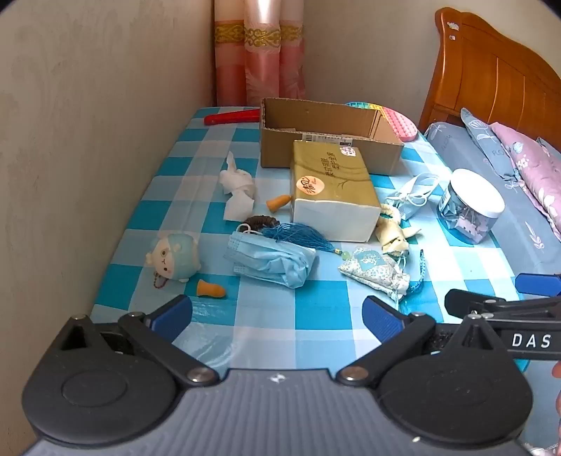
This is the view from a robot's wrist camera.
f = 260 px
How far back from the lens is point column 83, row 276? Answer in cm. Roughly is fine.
The depth is 22 cm.
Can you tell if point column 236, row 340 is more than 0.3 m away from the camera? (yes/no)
no
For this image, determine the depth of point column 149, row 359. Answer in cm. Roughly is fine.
7 cm.
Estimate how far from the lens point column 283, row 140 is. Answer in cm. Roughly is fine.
35 cm from the camera.
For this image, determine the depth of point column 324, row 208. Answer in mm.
I'd estimate 267 mm.
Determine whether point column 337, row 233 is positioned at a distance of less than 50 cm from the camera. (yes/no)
yes
